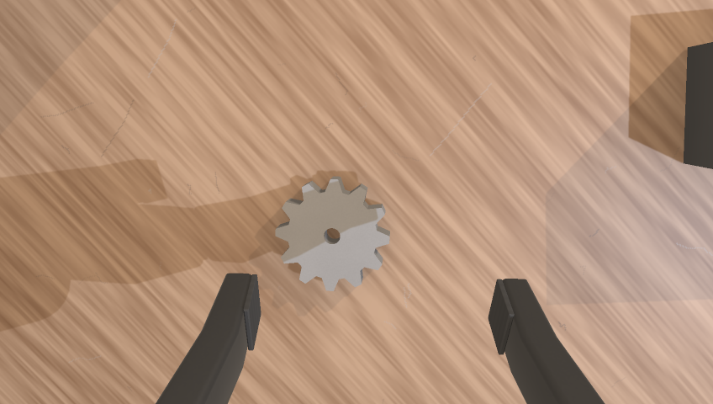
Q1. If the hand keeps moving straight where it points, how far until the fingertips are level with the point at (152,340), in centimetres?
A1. 6.9cm

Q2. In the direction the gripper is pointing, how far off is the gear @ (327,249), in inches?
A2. 2.9in

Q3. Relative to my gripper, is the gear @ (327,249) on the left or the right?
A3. Left

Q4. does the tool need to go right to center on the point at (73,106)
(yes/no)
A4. No

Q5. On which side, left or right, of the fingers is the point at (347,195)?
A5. Left

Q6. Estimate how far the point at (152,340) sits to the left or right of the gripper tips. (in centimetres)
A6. Left: 11.6cm

